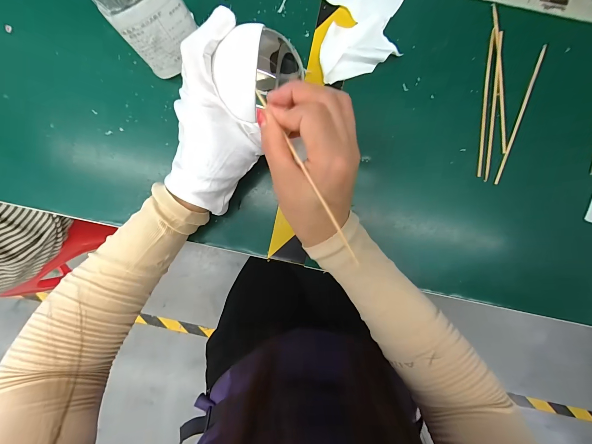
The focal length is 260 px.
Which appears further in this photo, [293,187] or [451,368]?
[451,368]

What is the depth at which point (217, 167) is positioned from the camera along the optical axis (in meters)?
0.21

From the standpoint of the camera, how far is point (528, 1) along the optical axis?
26.8 centimetres

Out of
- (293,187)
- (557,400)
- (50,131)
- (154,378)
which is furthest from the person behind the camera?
(557,400)

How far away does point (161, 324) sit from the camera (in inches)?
41.73

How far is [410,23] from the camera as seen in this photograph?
26.7cm

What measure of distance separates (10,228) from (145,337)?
2.453 ft

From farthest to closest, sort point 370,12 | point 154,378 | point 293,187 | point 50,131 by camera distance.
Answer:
point 154,378, point 50,131, point 370,12, point 293,187

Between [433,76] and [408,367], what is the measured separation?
0.917 feet

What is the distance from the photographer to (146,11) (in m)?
0.19

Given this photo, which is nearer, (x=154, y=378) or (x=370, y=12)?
(x=370, y=12)

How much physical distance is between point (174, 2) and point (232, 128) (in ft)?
0.34

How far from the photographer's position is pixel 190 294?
3.515 ft

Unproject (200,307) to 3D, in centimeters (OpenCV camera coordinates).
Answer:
(-38.8, 34.9, 107.3)

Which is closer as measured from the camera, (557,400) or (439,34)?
(439,34)

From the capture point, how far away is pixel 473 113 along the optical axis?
26.8 cm

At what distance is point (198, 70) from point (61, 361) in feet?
0.79

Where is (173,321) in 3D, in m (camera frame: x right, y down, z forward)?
(-0.492, 0.402, 1.063)

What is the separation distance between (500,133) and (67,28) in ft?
1.97

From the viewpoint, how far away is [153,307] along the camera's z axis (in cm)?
105.0

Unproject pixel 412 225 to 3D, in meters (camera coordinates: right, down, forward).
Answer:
(0.119, 0.003, 0.271)

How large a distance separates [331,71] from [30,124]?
1.672ft

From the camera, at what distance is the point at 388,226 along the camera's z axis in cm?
27.8
